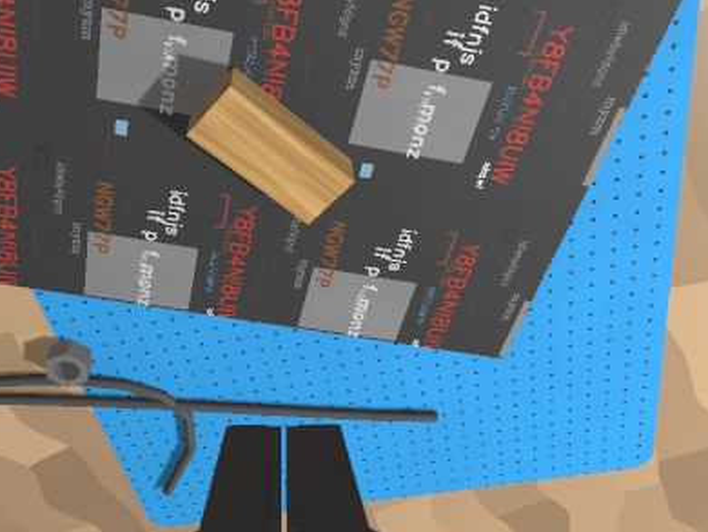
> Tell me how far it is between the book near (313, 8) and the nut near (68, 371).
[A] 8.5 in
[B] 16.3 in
[A] 8.5 in
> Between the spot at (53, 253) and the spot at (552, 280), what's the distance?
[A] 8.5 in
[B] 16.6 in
[A] 8.5 in
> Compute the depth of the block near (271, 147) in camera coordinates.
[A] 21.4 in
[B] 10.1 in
[B] 10.1 in
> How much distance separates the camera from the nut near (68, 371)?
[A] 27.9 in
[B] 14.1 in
[B] 14.1 in
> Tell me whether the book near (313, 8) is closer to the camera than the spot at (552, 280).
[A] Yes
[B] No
[A] Yes
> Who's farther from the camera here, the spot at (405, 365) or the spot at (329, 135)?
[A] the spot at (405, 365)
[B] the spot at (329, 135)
[A] the spot at (405, 365)
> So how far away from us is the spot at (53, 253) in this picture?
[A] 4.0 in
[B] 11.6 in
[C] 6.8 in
[B] 11.6 in
